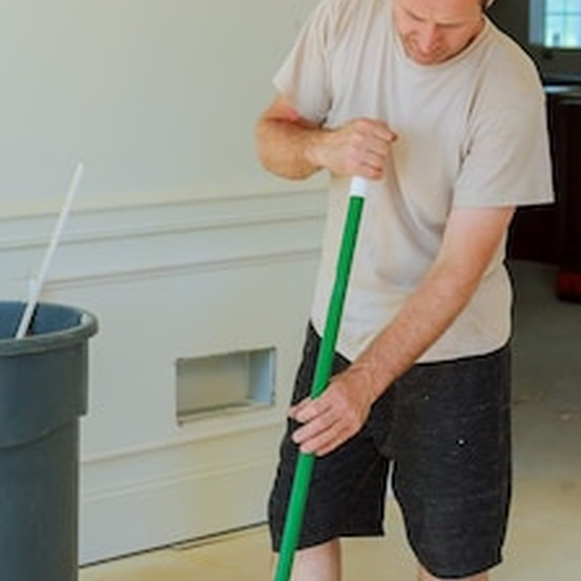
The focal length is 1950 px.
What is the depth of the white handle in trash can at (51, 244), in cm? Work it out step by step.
Edges: (81, 163), (17, 340)
Physical size ≈ 33.8 cm
Size in the image = √((81 − 17)² + (340 − 163)²) = 188 px
Depth = focal length × physical size / size in the image = 1950 × 33.8 / 188 = 350.6 cm
